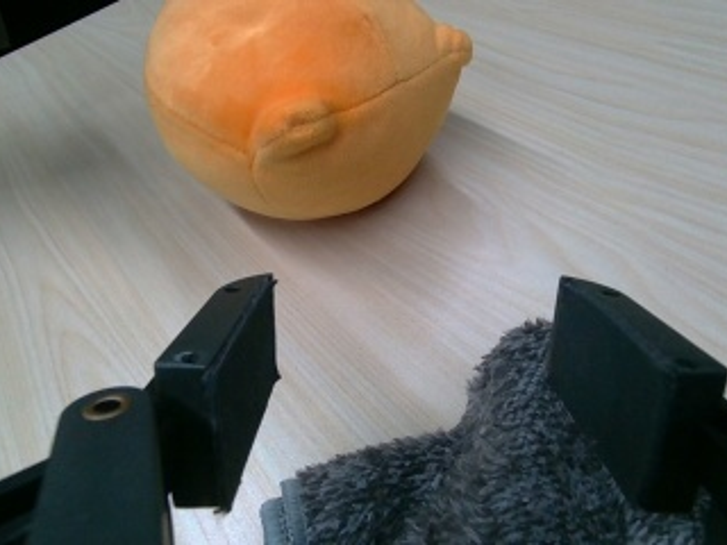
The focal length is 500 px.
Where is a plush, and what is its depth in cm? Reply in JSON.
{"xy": [301, 87], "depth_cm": 17.3}
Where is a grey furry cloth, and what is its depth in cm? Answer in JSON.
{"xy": [494, 482], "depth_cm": 11.8}
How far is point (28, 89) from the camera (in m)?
0.420
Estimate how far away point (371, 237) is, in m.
0.236
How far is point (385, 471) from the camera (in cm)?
14.5
